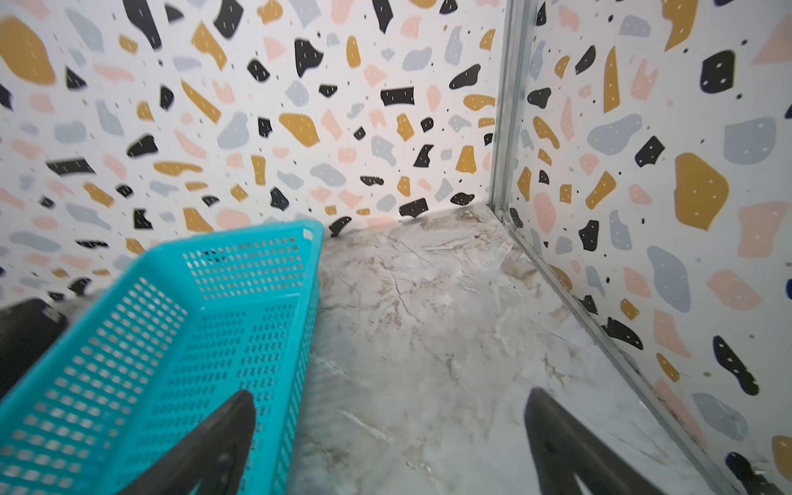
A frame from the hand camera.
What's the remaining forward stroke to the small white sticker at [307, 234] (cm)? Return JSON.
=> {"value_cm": 28.0}
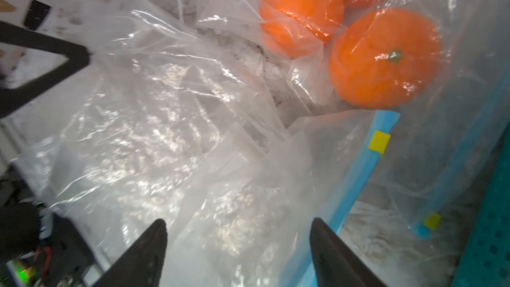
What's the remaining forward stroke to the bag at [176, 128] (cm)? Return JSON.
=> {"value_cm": 15.3}
